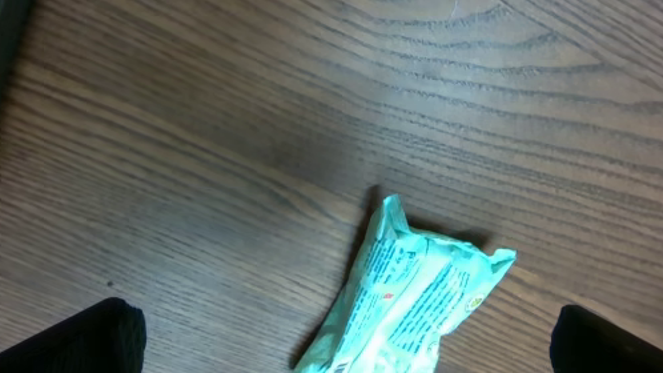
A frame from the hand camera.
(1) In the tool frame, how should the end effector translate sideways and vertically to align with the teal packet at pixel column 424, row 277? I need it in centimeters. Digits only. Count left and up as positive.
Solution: (-4.0, -6.8)
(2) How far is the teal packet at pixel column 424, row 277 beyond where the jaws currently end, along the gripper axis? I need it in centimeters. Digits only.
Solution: 9.8
